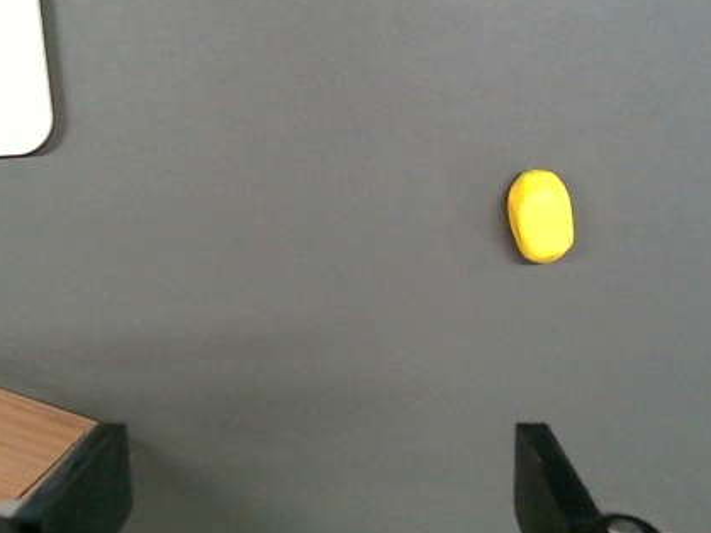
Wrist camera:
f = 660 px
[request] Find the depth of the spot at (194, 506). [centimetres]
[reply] About 65.6 cm.
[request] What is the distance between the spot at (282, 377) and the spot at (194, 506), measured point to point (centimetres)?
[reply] Close to 16.1 cm.
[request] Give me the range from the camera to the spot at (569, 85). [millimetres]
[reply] Looks like 552 mm.
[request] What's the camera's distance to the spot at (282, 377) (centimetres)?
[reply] Approximately 62.2 cm.
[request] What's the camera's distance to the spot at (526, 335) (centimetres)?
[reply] It's about 60.6 cm away.
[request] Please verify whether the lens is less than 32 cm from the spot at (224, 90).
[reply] no
